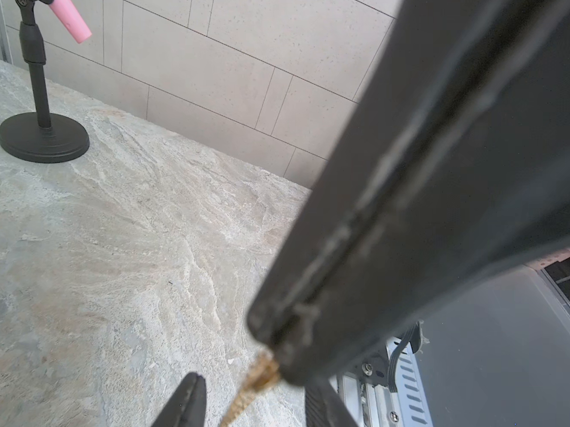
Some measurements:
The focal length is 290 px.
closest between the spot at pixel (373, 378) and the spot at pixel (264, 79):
spot at pixel (373, 378)
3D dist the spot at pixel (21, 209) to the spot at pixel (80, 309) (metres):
0.148
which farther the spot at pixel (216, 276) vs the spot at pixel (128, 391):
spot at pixel (216, 276)
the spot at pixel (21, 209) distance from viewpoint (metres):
0.310
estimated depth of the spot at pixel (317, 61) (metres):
0.525
